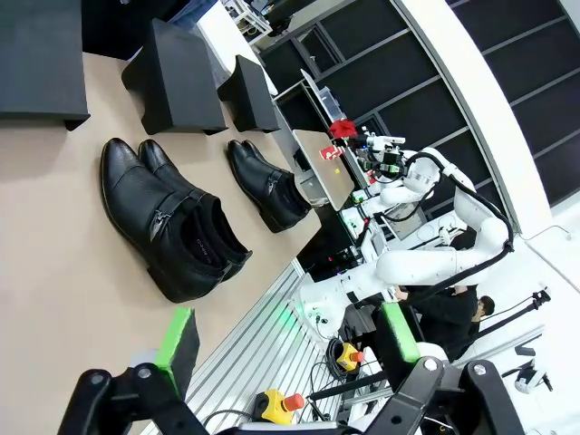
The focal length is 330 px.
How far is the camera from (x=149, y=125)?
0.570 m

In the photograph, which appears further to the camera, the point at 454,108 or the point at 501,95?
the point at 454,108

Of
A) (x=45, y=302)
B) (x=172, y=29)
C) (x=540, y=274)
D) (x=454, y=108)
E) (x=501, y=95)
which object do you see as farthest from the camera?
(x=454, y=108)

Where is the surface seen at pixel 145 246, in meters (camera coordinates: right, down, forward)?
(-0.194, 0.032, 0.414)

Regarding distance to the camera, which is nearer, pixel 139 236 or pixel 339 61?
pixel 139 236

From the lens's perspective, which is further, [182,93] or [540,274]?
[540,274]

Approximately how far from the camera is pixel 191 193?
18.27 inches

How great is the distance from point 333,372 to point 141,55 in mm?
1085

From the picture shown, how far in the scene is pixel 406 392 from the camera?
0.083 metres

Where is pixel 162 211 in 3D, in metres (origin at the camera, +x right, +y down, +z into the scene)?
(-0.169, -0.015, 0.416)

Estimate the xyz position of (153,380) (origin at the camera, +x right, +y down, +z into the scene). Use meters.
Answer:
(-0.044, 0.051, 0.091)

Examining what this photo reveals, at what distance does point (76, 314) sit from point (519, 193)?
4773 millimetres

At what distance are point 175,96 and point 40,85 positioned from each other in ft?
0.996

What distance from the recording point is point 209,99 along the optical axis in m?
0.696

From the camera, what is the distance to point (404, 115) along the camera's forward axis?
4.168m

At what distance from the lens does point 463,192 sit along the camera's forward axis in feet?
3.265

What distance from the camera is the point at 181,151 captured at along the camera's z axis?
65.1 cm

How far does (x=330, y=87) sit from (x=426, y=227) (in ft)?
7.986

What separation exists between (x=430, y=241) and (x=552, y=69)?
300.5cm

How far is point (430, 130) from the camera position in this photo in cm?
411.2

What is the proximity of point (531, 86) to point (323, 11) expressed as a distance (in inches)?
119.49

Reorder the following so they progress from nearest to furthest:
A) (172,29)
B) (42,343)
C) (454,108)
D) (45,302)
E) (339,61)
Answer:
(42,343) → (45,302) → (172,29) → (454,108) → (339,61)

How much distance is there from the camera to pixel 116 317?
0.359 m
